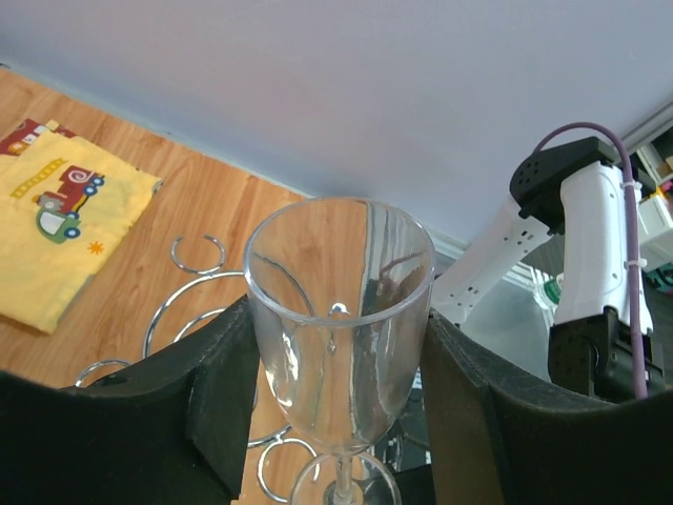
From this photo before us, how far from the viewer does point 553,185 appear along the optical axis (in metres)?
0.456

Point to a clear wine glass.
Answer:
(339, 305)

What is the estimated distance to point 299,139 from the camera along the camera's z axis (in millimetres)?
776

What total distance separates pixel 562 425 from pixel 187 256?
63.5 centimetres

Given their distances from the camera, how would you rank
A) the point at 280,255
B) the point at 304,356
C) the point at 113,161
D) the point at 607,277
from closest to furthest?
the point at 304,356 → the point at 280,255 → the point at 607,277 → the point at 113,161

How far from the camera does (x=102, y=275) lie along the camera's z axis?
0.549m

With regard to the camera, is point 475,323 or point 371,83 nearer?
point 371,83

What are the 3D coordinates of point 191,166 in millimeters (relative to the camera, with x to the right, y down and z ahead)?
(-265, -157, 717)

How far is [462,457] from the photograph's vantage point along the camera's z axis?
0.291ft

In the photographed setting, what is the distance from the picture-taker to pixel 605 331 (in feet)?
1.065

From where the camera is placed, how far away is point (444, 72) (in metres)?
0.653

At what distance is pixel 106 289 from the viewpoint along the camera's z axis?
0.541 metres

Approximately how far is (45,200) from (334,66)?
1.526ft

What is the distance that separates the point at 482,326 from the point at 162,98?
2.537 ft

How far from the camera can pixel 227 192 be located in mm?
727

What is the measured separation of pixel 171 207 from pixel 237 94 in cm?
22.8

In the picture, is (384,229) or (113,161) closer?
(384,229)

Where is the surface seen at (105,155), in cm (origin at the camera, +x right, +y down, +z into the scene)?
(-37.2, -15.8, 63.8)
